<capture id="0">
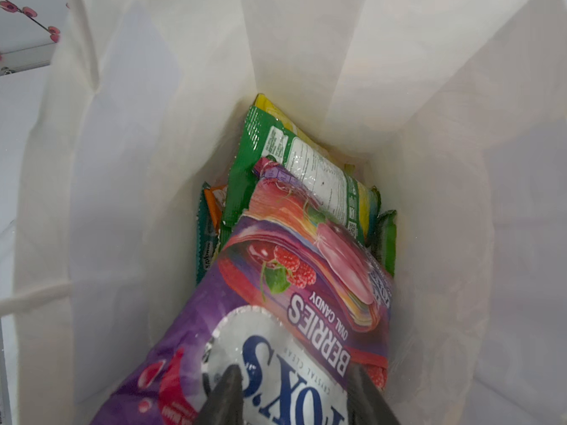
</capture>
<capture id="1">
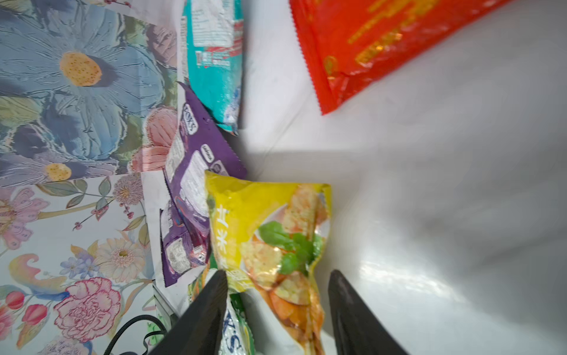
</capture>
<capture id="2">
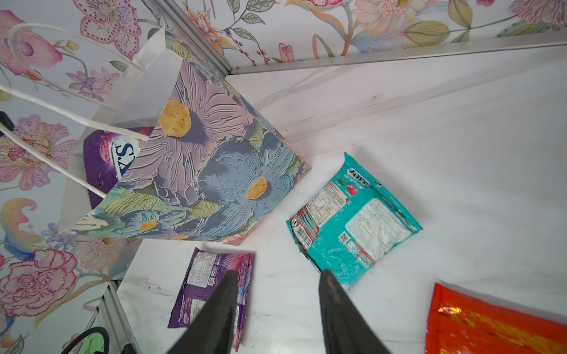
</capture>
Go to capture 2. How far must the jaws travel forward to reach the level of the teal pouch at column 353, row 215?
around 15.5 cm
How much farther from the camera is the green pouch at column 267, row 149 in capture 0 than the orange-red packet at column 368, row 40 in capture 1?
10.6 cm
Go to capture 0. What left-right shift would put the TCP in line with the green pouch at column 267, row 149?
left 1.8 cm
